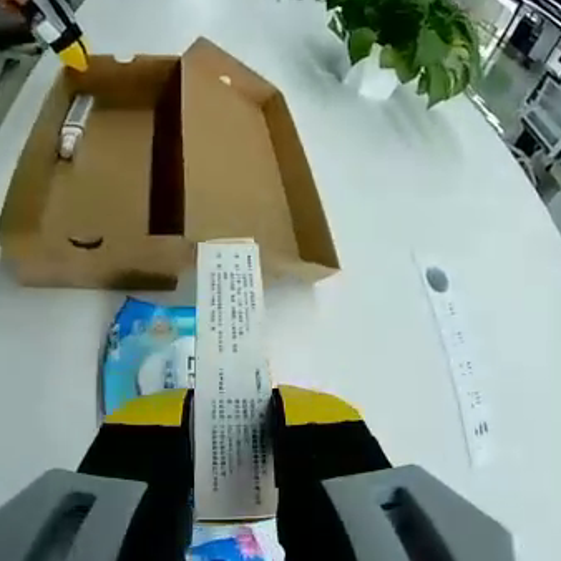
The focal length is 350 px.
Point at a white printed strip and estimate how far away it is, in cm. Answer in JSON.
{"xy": [234, 450], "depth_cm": 9.7}
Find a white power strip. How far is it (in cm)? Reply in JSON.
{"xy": [467, 370], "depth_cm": 33.9}
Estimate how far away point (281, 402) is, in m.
0.097
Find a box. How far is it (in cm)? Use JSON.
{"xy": [190, 158], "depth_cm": 31.1}
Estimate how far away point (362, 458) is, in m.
0.064
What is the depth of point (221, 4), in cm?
84.0
